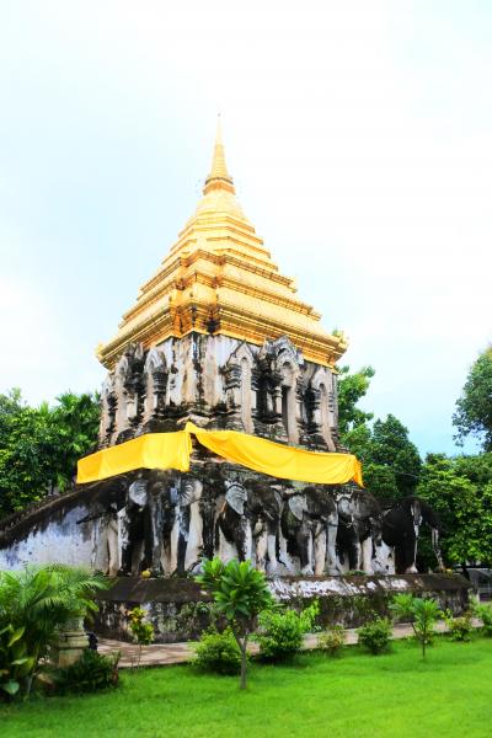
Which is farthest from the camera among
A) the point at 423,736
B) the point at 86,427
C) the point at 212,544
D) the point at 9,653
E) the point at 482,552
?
the point at 86,427

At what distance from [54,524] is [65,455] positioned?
943 centimetres

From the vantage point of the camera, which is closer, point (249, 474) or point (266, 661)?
point (266, 661)

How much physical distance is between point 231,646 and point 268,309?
36.7 feet

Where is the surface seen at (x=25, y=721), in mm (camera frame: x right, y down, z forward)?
(-2167, 3459, 6223)

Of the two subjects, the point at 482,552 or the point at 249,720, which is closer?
the point at 249,720

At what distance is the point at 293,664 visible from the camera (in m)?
9.32

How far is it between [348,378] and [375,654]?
21.6 m

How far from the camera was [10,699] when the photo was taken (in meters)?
6.98

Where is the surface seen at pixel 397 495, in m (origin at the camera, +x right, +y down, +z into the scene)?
(5.66, 4.69, 23.61)

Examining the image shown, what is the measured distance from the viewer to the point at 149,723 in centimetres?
615

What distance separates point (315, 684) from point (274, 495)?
6618 millimetres

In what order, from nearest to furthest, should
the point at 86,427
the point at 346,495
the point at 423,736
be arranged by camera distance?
the point at 423,736 → the point at 346,495 → the point at 86,427

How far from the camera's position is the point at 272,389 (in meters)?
17.0

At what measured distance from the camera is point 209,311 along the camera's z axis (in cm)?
1694

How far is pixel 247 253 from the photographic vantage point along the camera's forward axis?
65.6 ft

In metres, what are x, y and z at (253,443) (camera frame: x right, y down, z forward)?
(0.19, 1.78, 15.15)

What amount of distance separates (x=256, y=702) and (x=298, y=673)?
1.88 m

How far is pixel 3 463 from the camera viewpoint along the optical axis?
2406cm

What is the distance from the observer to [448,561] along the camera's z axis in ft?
78.7

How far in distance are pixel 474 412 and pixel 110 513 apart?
76.9 ft

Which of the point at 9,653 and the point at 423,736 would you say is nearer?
the point at 423,736

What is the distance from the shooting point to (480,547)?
70.3 ft
